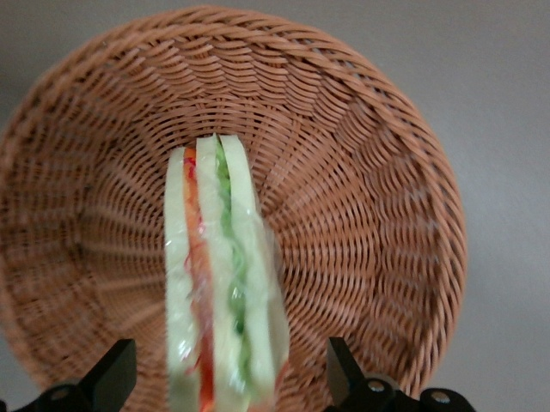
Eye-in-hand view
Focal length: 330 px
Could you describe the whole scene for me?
A round, brown woven basket sits on a plain grey surface, seen from above. Inside it lies a sandwich with pale bread and layers of red-orange and green filling, seemingly in clear wrapping. Two black gripper fingers reach in from the bottom edge.

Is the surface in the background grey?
Yes, the surface in the background is plain grey.

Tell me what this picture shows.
It shows a sandwich with red-orange and green fillings lying in a brown woven basket, with black gripper fingers at the bottom edge.

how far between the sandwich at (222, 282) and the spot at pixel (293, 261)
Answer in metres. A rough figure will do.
about 0.10 m

